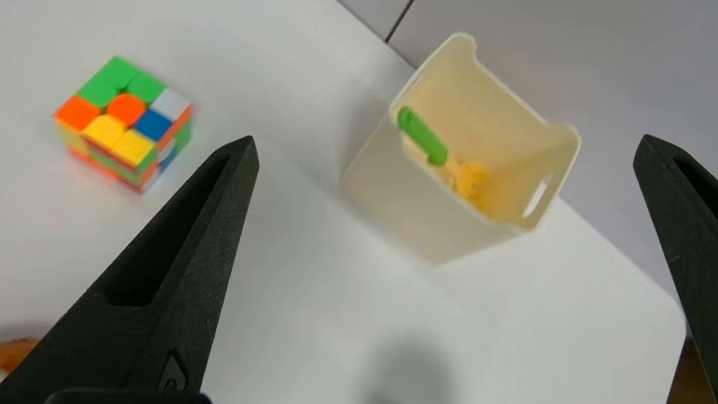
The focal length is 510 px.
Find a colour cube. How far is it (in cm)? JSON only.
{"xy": [125, 121], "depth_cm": 31.0}
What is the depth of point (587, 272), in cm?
48.2
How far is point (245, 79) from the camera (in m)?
0.416
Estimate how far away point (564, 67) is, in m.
0.402
